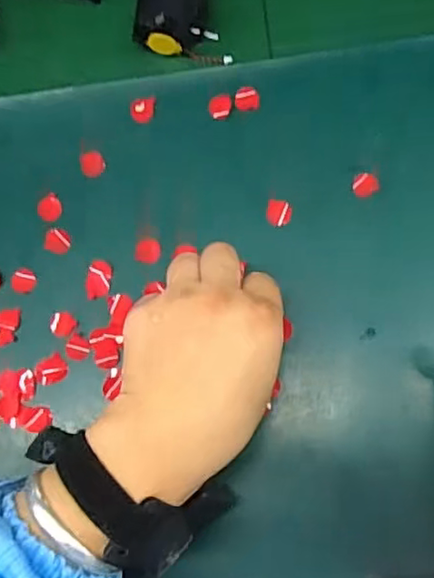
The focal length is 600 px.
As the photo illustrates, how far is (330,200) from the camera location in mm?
393

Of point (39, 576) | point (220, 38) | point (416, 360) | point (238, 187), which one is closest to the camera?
point (39, 576)

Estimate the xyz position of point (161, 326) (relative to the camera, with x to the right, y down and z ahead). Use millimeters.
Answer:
(-27, 18, 291)

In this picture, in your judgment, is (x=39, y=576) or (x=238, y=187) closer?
(x=39, y=576)

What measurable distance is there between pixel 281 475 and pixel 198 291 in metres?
0.137

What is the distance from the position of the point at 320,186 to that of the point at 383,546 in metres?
0.226

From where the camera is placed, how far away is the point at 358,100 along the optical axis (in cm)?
40.1

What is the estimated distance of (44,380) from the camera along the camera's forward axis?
0.388 metres

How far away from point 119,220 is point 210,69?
0.122 m

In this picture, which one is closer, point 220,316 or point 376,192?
point 220,316

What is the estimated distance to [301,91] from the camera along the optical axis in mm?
408

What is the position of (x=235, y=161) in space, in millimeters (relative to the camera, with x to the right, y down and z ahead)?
(13, -85, 407)

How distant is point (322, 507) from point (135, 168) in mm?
252

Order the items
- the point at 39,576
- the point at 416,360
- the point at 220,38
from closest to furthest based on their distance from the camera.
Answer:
the point at 39,576 → the point at 416,360 → the point at 220,38

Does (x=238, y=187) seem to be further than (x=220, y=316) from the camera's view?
Yes

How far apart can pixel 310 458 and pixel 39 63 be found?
1.120 feet

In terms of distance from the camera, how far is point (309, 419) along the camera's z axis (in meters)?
0.362

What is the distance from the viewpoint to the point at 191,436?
10.92 inches

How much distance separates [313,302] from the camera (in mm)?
381

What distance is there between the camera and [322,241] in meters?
0.390

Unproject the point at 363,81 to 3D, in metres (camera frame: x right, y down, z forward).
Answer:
(0.097, -0.137, 0.403)

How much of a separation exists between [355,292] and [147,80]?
20.4 cm

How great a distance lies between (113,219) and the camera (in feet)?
1.340
